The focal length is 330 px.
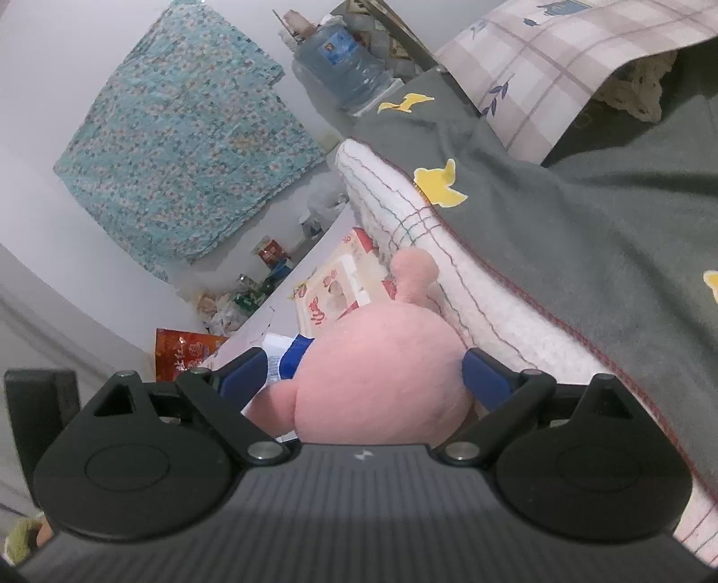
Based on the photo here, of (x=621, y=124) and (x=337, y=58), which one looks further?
(x=337, y=58)

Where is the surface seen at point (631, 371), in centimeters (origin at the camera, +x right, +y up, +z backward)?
(9.3, -2.9, -8.9)

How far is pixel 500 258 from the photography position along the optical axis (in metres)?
0.154

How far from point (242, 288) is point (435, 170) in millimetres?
1669

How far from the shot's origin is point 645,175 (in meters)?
0.137

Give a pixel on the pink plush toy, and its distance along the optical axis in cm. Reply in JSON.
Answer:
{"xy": [382, 372], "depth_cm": 11.5}

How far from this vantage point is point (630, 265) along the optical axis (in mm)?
113

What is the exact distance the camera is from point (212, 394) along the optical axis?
78 mm

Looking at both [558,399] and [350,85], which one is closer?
[558,399]

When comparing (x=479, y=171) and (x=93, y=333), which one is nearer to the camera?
(x=479, y=171)

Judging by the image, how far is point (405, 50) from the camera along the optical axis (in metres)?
1.389

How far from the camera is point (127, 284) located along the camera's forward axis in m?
1.503

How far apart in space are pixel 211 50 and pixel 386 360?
1755mm

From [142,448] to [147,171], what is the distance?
5.752 ft

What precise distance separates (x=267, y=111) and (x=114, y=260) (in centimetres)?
111.4

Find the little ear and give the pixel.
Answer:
[415,269]

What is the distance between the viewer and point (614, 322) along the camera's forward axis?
103 mm

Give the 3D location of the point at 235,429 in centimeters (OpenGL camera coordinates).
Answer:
(-2.9, -3.1, -6.6)

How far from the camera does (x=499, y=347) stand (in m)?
0.125
